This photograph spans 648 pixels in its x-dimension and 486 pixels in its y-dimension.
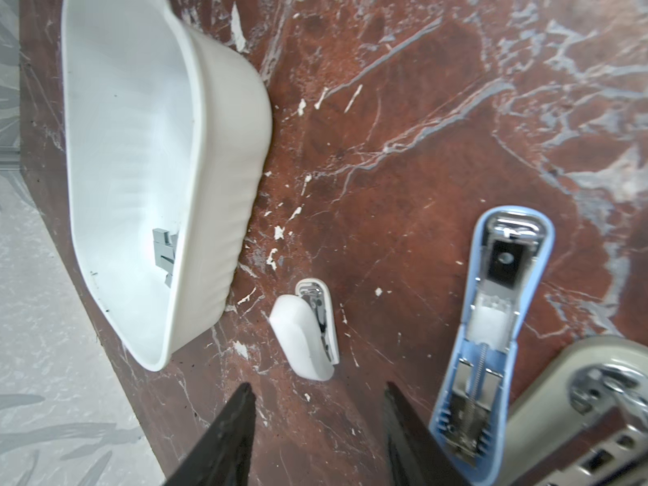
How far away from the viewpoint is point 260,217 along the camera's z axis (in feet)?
0.69

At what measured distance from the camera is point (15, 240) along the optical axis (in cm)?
52.4

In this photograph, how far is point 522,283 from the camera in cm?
11.7

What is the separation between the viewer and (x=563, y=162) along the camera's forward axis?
0.11m

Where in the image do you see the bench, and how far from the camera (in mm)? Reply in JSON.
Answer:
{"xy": [393, 126], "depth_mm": 144}

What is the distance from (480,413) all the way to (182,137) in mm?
276

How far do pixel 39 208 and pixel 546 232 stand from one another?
2.577 feet

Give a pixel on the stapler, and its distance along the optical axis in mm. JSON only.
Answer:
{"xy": [494, 336], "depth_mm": 125}

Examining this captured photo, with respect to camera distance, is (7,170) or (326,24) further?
(7,170)

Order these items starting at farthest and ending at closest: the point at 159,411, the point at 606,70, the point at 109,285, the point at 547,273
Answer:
1. the point at 159,411
2. the point at 109,285
3. the point at 547,273
4. the point at 606,70

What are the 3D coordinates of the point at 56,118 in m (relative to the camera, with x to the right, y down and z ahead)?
(-0.395, -0.172, 0.392)

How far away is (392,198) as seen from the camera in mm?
153

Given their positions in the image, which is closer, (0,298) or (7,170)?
(0,298)

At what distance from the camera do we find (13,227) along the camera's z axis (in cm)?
53.2

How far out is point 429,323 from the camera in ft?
0.51

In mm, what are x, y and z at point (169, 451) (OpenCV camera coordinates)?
(-239, 301, 416)

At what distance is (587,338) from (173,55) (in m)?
0.31

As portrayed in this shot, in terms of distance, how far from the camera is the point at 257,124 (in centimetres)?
16.2
